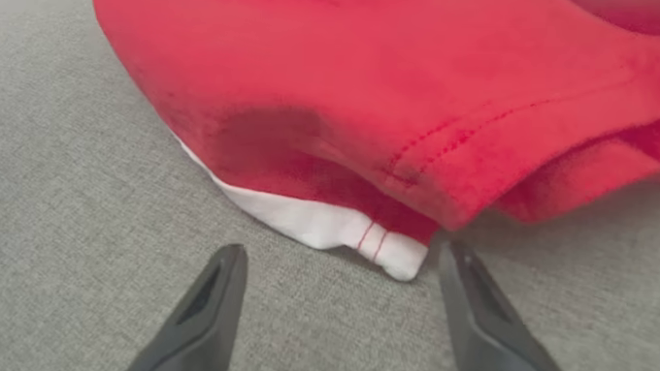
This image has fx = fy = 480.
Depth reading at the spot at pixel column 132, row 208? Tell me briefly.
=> It's roughly 16.2 cm from the lens.
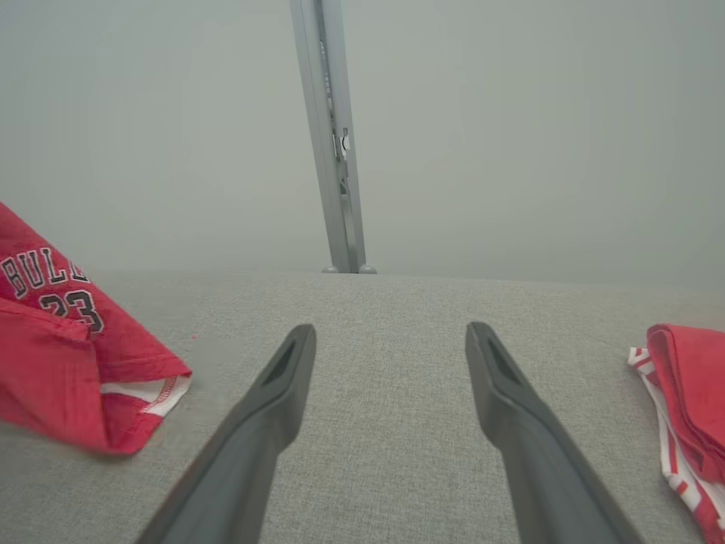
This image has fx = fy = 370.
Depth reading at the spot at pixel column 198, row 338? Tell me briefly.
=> It's roughly 33.7 cm from the lens.
